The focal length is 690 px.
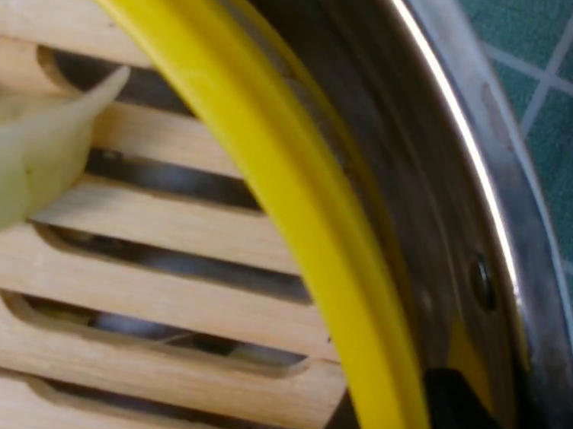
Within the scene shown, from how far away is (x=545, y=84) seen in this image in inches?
6.22

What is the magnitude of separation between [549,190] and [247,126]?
0.110 m

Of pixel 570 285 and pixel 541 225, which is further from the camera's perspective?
pixel 570 285

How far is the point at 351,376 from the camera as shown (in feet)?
0.247

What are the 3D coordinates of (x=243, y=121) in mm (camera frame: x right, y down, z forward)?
(-4, -9, 70)

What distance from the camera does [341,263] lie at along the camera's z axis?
7.2cm

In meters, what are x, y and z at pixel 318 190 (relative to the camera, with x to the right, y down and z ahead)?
(0.003, -0.003, 0.072)

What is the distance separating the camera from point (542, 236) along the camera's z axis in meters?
0.082

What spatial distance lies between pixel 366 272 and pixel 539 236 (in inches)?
0.94

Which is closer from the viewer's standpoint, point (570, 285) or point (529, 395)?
point (529, 395)

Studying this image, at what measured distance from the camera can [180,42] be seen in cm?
7.0

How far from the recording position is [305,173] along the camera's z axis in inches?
2.82

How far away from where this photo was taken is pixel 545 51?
158mm

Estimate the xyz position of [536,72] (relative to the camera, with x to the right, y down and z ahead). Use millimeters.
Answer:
(59, -34, 158)

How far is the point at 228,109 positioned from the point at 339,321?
25 mm

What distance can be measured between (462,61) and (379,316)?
0.031 m

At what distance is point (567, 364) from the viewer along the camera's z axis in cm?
8.5

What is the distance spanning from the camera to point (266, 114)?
0.232 feet

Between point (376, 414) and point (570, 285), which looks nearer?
point (376, 414)
